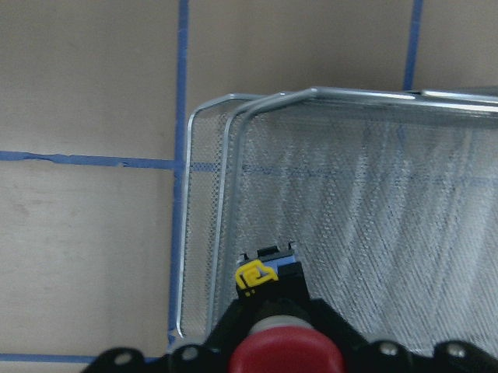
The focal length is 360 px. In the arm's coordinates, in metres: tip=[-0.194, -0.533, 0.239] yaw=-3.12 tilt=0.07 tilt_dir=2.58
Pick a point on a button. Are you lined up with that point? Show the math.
Button: pixel (284, 352)
Spot straight below the gripper: (277, 316)
Gap right in the picture ~ -0.003 m
Gap up in the picture ~ 0.008 m, after correcting for the viewing angle (in raw pixels, the point is below the landing spot)
Picture right, in the arm's axes = (cos(yaw), sin(yaw)) = (cos(-3.12), sin(-3.12)) = (-1.000, -0.022)
Picture up, in the arm's axes = (-sin(yaw), cos(yaw)) = (0.022, -1.000)
Move = gap right * picture right + gap up * picture up = -0.003 * (-1.000, -0.022) + 0.008 * (0.022, -1.000) = (0.003, -0.008) m
Goal = tip + move = (-0.194, -0.533) + (0.003, -0.008) = (-0.191, -0.541) m
Distance to move = sqrt(0.003**2 + (-0.008)**2) = 0.009 m
Lined up (within 0.02 m)? 0.009 < 0.02, so yes
